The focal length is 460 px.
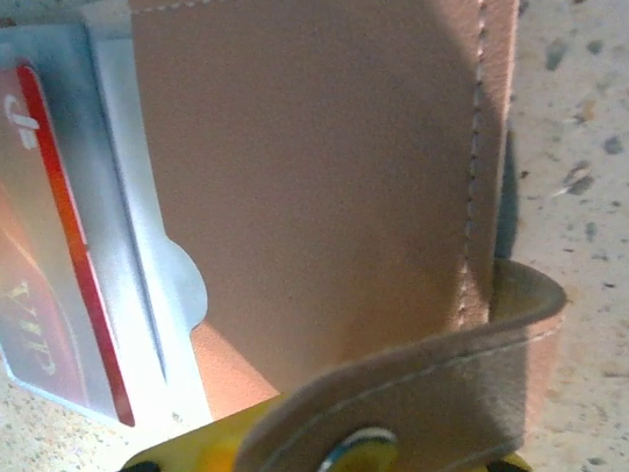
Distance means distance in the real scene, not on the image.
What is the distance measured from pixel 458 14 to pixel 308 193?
32 millimetres

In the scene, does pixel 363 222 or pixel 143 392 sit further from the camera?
pixel 143 392

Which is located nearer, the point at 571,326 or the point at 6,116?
the point at 571,326

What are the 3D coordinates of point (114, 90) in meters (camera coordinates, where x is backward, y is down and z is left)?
(-0.084, -0.027, 0.037)

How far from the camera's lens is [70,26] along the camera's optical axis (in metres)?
0.083

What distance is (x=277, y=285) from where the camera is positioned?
8.2cm

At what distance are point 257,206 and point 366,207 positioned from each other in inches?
0.78

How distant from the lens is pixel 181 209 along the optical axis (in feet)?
0.283

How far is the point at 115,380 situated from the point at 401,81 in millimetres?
104

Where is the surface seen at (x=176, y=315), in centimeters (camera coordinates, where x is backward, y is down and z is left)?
(-10.0, 1.8, 3.0)

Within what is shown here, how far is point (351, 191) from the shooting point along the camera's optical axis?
0.069 metres

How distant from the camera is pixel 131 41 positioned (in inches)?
3.07

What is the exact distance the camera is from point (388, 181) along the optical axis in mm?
66

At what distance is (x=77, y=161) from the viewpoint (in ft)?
0.302

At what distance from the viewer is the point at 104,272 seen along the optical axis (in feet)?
0.338

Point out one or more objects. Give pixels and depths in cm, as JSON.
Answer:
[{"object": "snap strap", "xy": [404, 428], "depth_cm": 5.3}]

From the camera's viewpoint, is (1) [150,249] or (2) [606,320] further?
(1) [150,249]

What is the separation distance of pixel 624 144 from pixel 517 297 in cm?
2.3
